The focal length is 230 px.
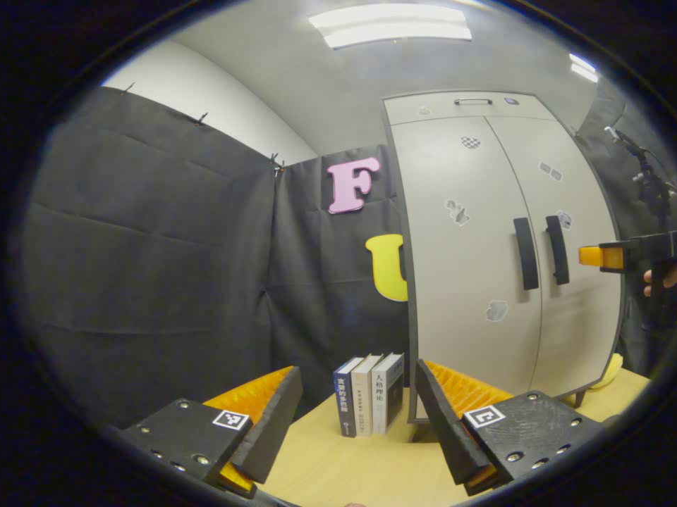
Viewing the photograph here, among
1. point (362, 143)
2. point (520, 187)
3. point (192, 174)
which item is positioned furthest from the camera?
point (362, 143)

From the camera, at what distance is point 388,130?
0.497m

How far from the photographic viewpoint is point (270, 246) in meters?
1.109

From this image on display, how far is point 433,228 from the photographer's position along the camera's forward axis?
410 millimetres

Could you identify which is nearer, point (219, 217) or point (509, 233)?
point (509, 233)

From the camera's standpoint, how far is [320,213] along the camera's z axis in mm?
1112

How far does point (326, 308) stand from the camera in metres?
0.987

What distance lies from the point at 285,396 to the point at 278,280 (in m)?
0.973

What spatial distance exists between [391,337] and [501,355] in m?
0.588

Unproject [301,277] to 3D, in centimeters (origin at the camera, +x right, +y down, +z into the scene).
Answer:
(-17.2, 12.3, 102.7)

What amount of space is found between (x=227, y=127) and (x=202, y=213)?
0.990 metres

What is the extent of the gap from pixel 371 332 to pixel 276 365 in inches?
19.81

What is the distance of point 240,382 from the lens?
2.395 ft

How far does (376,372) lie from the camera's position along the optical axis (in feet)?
1.559

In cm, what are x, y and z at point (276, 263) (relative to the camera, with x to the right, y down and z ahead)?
(-30.0, 5.6, 106.3)

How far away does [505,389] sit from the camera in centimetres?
28.5

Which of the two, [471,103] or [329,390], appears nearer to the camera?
[471,103]

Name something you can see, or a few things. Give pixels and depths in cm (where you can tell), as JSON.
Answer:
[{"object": "handles", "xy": [558, 252]}, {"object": "wooden table", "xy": [357, 465]}, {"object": "cabinet", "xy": [470, 246], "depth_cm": 37.5}, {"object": "dark stand", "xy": [649, 183]}]
